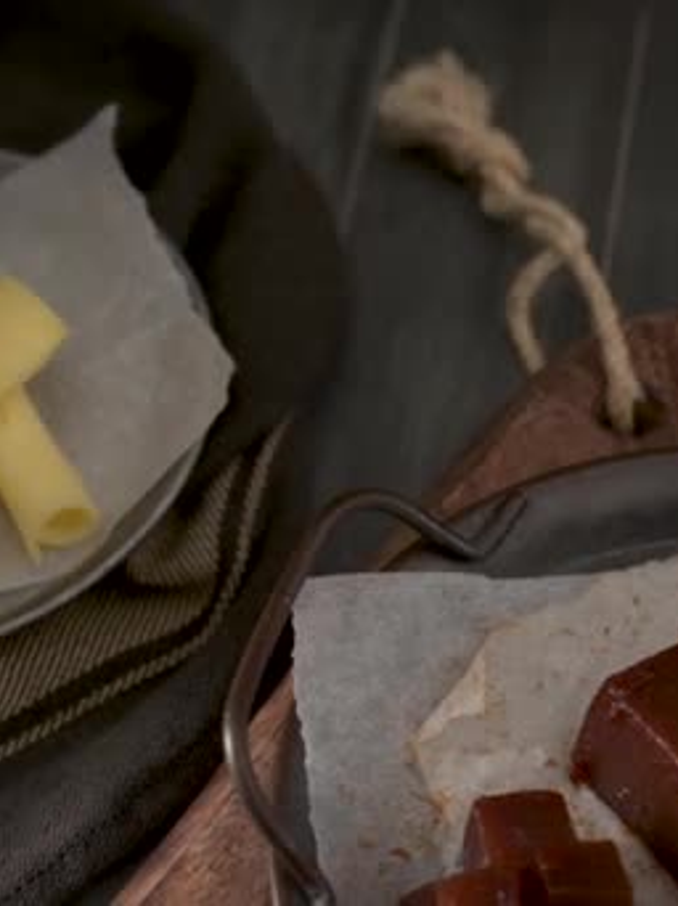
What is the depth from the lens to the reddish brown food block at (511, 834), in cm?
49.6
